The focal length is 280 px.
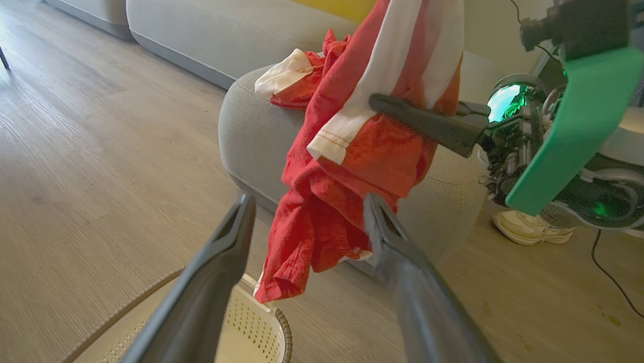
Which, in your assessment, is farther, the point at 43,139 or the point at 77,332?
the point at 43,139

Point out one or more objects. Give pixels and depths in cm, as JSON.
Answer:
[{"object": "pale shoe", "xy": [528, 227], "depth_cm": 80.1}]

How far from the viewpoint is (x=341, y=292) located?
0.630 m

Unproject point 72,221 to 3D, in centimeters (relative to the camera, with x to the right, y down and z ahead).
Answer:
(-59.3, 9.6, 62.4)

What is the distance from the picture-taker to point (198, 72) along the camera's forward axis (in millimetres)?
1208

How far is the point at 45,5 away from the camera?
5.567ft

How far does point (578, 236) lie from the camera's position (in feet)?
2.953

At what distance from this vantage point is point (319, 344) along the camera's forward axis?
54.4 centimetres

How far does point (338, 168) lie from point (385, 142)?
0.127 ft

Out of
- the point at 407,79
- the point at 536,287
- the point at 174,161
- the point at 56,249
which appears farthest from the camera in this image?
the point at 174,161

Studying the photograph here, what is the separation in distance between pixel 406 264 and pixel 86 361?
471mm

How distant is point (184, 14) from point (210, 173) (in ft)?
2.424

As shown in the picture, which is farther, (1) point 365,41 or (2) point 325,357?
(2) point 325,357

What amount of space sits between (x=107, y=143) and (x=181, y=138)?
215 mm

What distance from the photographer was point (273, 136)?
1.780 feet

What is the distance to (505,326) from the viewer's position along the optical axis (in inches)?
24.71

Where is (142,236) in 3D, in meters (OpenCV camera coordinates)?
(-0.423, 0.129, 0.635)

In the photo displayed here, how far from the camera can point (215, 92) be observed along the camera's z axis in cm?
120.6
